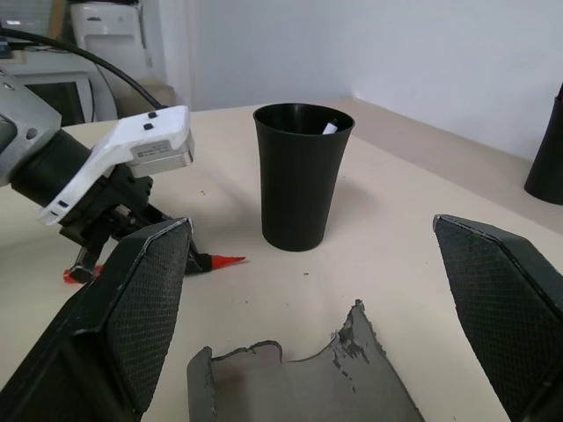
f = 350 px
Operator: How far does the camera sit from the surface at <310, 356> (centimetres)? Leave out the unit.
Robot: 21.5
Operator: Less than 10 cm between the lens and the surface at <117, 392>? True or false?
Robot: True.
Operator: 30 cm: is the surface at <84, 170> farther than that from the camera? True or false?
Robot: False.
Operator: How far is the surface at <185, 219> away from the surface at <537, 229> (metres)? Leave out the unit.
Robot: 0.389
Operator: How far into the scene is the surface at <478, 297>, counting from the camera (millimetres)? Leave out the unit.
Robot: 78
